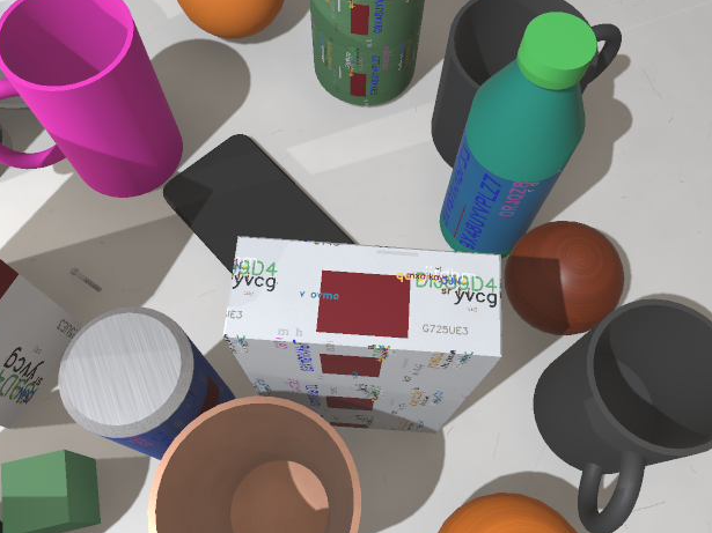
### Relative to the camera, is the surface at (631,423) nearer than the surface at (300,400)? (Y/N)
N

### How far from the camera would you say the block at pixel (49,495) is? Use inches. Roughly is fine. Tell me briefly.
Looks like 13 in.

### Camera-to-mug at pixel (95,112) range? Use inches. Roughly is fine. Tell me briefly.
14 in.

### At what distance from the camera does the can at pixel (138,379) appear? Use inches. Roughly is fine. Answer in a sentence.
I'd estimate 10 in.

